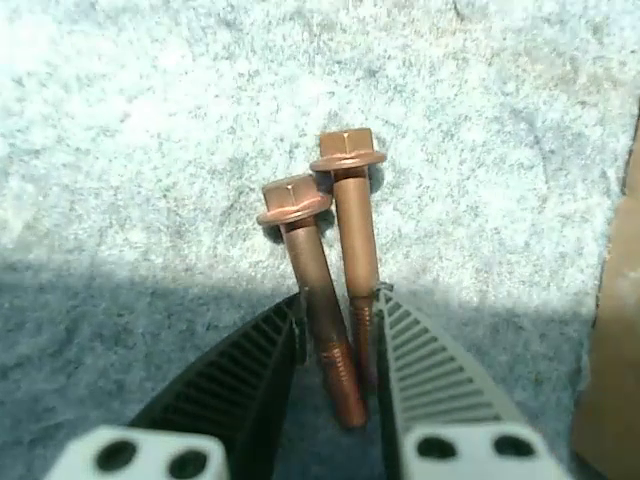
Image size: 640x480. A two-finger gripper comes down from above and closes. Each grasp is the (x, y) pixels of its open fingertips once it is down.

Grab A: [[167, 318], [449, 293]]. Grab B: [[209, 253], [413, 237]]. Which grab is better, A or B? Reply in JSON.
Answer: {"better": "B", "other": "slips"}

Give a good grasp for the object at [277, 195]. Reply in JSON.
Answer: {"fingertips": [[215, 240], [406, 238]]}

